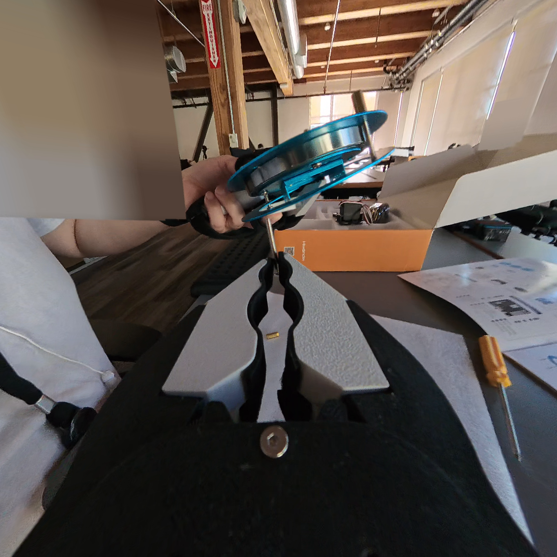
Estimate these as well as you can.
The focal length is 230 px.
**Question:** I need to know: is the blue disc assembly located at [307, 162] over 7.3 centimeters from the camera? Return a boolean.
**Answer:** true

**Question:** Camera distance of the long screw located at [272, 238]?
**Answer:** 16.0 centimeters

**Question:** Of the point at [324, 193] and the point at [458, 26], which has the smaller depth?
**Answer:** the point at [324, 193]

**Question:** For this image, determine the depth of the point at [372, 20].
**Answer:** 481.9 centimeters

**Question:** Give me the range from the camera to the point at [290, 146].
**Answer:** 13.7 centimeters

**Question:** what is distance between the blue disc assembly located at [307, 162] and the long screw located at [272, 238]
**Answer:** 5.1 centimeters

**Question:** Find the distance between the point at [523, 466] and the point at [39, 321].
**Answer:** 42.6 centimeters

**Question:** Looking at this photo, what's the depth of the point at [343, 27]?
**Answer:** 490.6 centimeters

